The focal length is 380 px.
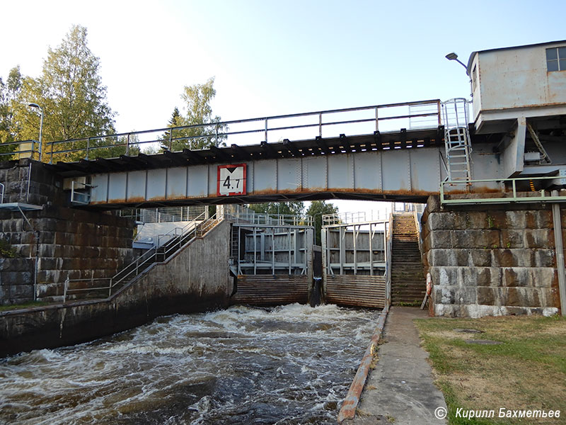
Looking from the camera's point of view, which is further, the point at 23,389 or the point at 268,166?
the point at 268,166

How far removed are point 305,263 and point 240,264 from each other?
575cm

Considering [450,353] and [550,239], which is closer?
[450,353]

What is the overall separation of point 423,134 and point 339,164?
11.9 feet

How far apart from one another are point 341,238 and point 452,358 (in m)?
24.3

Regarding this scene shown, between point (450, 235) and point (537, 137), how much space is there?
4.36 metres

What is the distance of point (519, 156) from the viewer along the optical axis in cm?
1270

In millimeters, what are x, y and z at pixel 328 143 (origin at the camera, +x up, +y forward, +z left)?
(2798, 15398, -1851)

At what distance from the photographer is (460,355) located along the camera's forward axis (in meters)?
7.94

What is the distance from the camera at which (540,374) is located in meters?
6.46

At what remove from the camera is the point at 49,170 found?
18.1 metres

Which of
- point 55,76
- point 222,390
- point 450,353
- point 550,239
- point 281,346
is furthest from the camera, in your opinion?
point 55,76

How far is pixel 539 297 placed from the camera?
41.3 ft

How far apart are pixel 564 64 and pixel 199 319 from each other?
66.4ft

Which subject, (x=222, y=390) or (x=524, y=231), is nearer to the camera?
(x=222, y=390)

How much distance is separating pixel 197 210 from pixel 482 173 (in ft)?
90.5

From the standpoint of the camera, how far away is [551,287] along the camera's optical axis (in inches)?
493

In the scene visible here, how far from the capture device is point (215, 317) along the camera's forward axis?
75.6 ft

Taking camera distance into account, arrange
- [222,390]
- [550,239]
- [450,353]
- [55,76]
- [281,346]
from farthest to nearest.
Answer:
1. [55,76]
2. [281,346]
3. [550,239]
4. [222,390]
5. [450,353]

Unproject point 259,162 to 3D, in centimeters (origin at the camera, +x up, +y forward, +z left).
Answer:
(228, 1733, 108)

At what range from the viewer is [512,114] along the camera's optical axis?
12.6 meters

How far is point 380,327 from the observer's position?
1193cm

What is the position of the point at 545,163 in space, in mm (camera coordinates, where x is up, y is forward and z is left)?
(1721, 13484, -9311)
